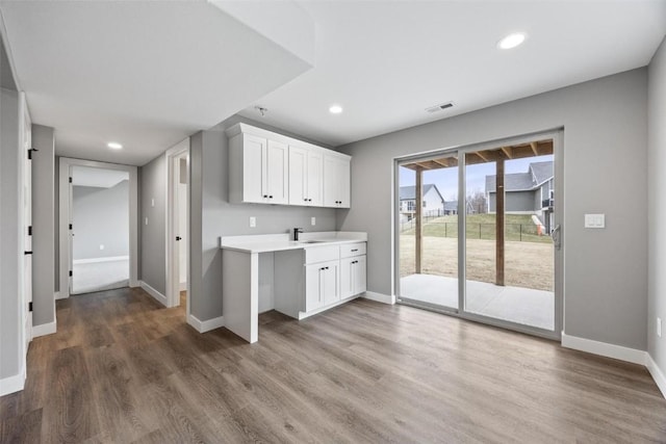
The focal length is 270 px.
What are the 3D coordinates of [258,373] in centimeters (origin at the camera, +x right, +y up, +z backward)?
(-59, -121, -217)

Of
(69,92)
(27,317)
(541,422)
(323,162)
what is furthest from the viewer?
(323,162)

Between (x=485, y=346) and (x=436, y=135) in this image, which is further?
(x=436, y=135)

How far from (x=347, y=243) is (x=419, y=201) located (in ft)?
4.00

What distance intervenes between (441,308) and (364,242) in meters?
1.39

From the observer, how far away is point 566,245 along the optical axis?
2.59 m

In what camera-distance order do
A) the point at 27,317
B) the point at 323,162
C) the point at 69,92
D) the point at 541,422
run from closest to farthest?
the point at 541,422 → the point at 69,92 → the point at 27,317 → the point at 323,162

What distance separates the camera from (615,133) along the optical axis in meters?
2.36

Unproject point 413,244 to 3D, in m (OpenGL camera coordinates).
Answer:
(1.19, -0.34, -4.00)

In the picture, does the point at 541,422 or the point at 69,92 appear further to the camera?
the point at 69,92

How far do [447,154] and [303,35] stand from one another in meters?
2.52

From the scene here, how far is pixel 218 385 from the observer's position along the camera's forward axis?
6.63 feet

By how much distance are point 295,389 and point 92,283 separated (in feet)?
18.1

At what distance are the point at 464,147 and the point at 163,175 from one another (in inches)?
164

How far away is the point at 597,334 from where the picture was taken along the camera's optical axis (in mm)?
2438

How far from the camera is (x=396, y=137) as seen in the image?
12.7 feet

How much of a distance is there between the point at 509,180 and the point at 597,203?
0.82 meters

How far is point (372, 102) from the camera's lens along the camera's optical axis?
2934mm

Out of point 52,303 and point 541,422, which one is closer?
point 541,422

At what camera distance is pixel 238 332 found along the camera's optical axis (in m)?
2.89

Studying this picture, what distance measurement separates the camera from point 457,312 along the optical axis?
11.2 ft

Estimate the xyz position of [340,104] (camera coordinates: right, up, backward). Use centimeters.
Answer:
(9, 128, -297)

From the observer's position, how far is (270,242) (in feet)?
11.8
